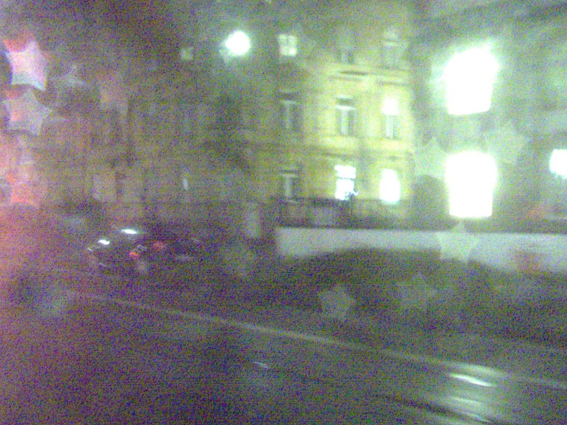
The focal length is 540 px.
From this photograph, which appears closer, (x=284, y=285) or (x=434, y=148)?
(x=284, y=285)

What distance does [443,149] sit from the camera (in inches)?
780

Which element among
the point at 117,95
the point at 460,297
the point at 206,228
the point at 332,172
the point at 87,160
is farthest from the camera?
the point at 87,160

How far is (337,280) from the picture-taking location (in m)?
10.0

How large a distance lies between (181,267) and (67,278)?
3553mm

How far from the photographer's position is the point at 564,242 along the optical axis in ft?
38.4

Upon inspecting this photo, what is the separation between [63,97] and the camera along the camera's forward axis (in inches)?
1489

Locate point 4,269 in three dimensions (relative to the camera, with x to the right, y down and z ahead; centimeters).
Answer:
(-856, 169, 1642)

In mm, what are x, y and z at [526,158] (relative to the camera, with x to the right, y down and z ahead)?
(7990, -1736, 17949)

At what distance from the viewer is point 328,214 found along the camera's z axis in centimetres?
1939

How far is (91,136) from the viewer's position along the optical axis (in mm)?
35631

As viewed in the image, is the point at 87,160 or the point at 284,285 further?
the point at 87,160

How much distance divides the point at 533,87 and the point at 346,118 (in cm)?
1298

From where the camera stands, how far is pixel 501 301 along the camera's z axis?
8.40m

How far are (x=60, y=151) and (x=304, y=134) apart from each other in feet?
64.0

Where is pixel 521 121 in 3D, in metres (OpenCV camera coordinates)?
(7.88, -2.92, 17.98)

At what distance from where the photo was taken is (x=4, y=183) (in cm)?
4420

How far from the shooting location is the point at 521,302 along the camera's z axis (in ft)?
28.2

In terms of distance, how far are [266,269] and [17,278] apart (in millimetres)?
7053

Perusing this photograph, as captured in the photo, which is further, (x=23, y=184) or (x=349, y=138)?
(x=23, y=184)

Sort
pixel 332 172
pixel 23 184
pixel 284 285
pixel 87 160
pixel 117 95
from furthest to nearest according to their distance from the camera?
pixel 23 184 → pixel 87 160 → pixel 117 95 → pixel 332 172 → pixel 284 285

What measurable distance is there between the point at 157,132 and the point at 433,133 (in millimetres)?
16838

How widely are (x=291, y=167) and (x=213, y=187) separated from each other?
4.22 metres
